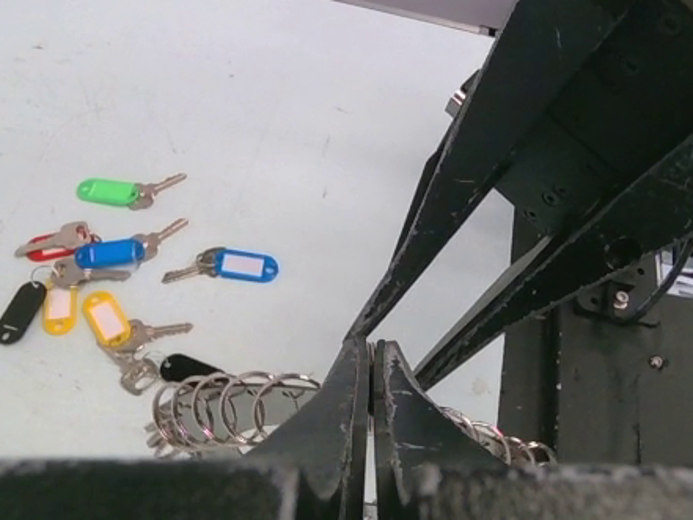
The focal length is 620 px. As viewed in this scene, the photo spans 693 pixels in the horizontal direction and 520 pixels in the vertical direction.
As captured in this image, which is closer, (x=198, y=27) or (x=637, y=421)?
(x=637, y=421)

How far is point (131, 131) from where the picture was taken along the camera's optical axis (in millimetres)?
543

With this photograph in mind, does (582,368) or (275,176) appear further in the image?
(275,176)

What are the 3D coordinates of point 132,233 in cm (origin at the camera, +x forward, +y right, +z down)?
(48.4, -16.5, -2.0)

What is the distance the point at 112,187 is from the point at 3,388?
0.572 feet

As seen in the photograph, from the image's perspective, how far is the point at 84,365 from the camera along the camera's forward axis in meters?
0.421

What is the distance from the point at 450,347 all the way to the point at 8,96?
1.715ft

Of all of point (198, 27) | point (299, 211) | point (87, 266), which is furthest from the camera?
point (198, 27)

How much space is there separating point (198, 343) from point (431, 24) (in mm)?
439

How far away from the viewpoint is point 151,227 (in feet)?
1.604

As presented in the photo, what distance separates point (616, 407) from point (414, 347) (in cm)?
15.4

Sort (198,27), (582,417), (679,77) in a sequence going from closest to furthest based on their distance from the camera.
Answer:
(679,77) < (582,417) < (198,27)

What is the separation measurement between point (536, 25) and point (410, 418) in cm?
9.4

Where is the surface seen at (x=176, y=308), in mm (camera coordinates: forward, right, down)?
(451, -123, 36)

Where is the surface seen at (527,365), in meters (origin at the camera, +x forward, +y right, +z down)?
(0.460, 0.138, 0.080)

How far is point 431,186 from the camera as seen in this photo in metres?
0.166

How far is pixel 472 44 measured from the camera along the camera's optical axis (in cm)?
66.0

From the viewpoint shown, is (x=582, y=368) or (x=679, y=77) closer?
(x=679, y=77)

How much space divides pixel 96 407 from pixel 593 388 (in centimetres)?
34.7

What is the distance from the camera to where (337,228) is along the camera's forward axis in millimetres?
505

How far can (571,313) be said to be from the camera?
47.5cm

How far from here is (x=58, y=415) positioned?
1.314 feet

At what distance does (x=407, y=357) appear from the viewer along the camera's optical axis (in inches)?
17.58
